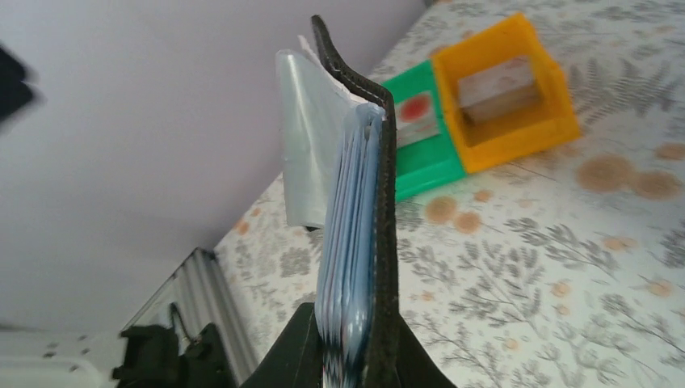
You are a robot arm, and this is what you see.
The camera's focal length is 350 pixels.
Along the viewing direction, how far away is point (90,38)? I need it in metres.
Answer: 0.496 m
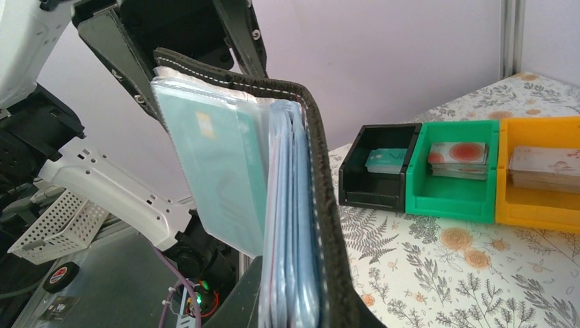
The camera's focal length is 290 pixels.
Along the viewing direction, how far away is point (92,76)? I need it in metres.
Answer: 0.607 m
